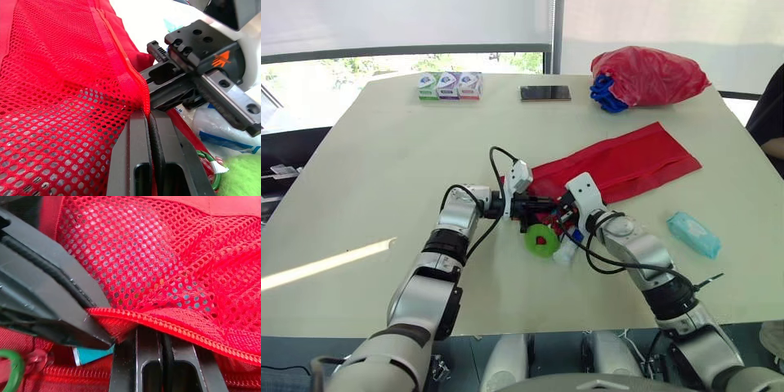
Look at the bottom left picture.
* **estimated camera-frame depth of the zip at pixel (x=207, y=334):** 65 millimeters
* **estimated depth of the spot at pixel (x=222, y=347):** 64 millimeters
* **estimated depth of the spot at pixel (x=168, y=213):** 120 millimeters
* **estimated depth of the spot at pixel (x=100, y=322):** 69 millimeters
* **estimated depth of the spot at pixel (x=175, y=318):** 66 millimeters
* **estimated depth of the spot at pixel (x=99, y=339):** 68 millimeters
